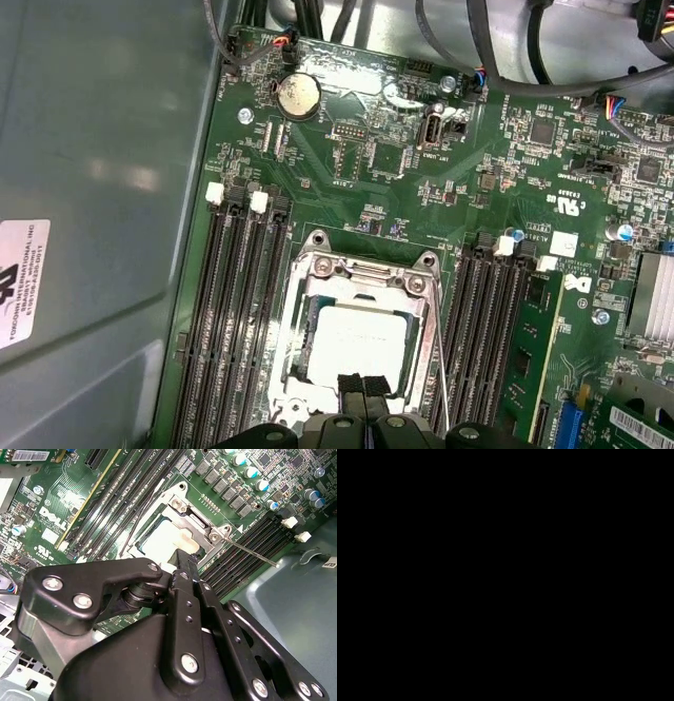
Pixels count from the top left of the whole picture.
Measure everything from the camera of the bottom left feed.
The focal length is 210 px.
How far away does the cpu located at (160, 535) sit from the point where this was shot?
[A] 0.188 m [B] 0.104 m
A
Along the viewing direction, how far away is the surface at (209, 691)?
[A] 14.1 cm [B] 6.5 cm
B
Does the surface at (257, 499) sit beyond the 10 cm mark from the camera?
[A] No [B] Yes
B
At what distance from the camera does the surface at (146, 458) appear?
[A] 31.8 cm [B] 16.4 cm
B
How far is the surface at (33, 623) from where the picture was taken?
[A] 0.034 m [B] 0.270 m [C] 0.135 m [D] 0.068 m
D
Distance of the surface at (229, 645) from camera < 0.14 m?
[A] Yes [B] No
A
